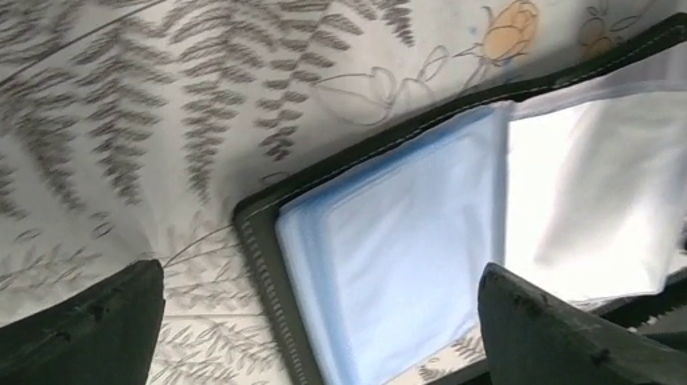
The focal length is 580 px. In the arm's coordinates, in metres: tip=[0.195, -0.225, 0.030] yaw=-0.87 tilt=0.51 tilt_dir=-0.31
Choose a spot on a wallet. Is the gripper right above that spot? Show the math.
Wallet: at (315, 223)
Where the gripper would land: (302, 255)
Offset right in the image ≈ 0.004 m
Offset up in the image ≈ 0.009 m
Image right, in the arm's axes = (cos(yaw), sin(yaw)) = (cos(-0.87), sin(-0.87)) = (0.645, -0.764)
Image up, in the arm's axes = (-sin(yaw), cos(yaw)) = (0.764, 0.645)
Move = offset right × image right + offset up × image up = 0.004 × (0.645, -0.764) + 0.009 × (0.764, 0.645) = (0.009, 0.003) m
Goal = tip + move = (0.195, -0.225) + (0.009, 0.003) = (0.204, -0.222) m
Distance to move = √(0.009² + 0.003²) = 0.009 m
Lined up (within 0.02 m)? 0.009 < 0.02, so yes
